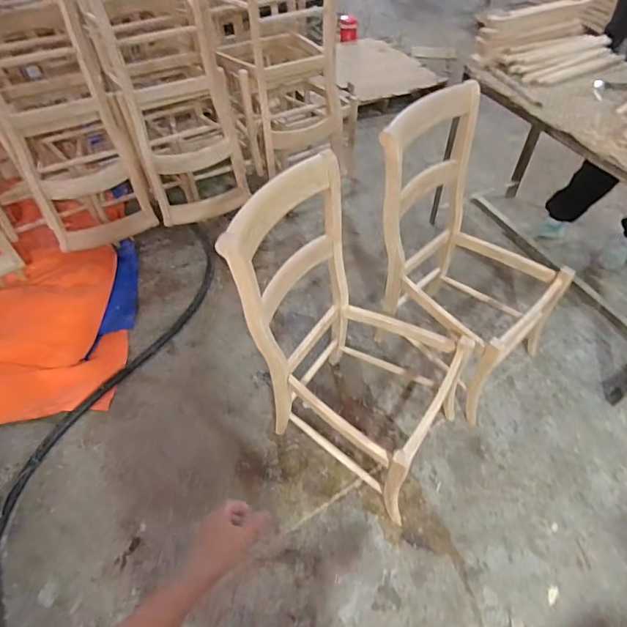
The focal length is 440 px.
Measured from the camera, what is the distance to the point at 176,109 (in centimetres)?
230.6

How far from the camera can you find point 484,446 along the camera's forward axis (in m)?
1.567

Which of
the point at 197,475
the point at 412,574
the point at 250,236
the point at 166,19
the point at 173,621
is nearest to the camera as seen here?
the point at 173,621

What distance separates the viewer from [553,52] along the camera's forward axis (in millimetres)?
1667

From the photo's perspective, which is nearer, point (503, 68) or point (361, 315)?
point (361, 315)

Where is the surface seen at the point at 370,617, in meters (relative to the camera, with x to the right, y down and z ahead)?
(0.163, 0.875, 1.268)

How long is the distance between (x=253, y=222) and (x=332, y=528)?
3.335ft

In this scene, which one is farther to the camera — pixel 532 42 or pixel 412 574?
pixel 532 42

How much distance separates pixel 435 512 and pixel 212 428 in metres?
0.819

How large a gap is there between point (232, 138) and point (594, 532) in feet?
6.655

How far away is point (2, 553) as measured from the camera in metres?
1.379

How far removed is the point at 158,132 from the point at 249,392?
1465mm

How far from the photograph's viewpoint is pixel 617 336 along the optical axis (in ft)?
5.851

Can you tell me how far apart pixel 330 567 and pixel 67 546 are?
0.832 meters

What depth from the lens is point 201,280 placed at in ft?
7.106

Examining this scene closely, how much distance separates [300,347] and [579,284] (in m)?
1.286

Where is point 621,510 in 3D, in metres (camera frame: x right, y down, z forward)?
(1.008, 0.646, 1.442)

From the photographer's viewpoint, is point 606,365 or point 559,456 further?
point 606,365

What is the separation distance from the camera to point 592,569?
4.347ft

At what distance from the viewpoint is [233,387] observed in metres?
1.706

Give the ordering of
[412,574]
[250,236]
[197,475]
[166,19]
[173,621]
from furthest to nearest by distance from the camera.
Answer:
[166,19] → [197,475] → [412,574] → [250,236] → [173,621]

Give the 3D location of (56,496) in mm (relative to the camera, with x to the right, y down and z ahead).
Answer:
(-870, 619, 1495)

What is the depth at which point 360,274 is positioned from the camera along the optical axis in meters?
2.151
